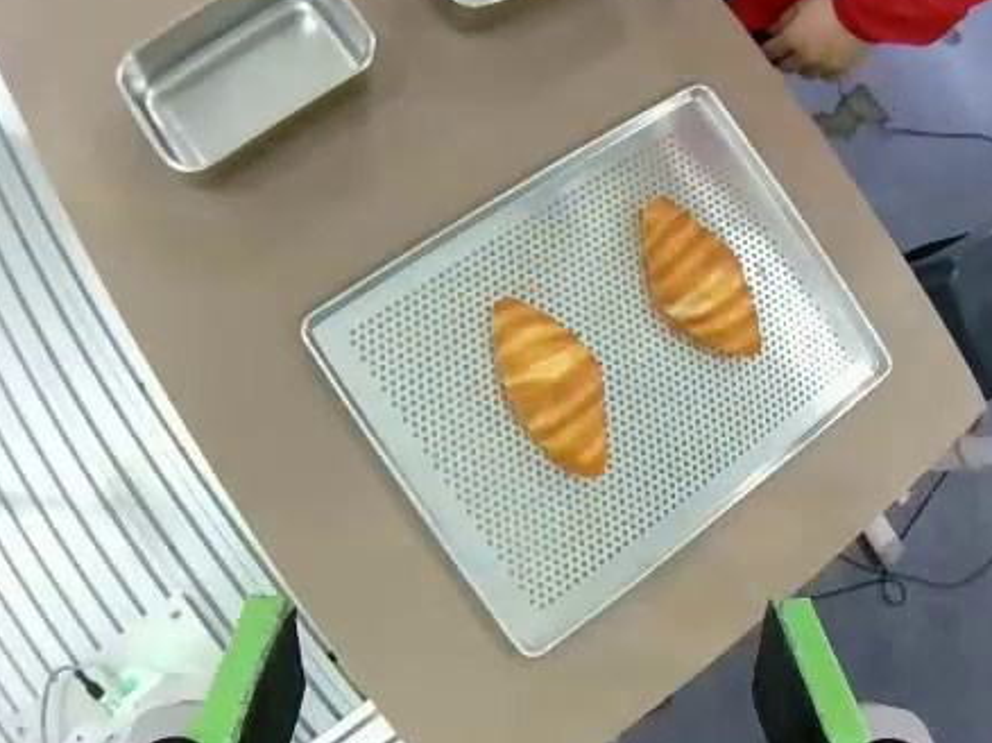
Input: Which would turn out longer in real life, the bread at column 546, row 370 or the tray at column 546, row 544?
A. the tray
B. the bread
Output: A. the tray
Input: To place the bread at the tray at column 546, row 544, would a person move it down or up in the picture?
A. up
B. down
Output: B. down
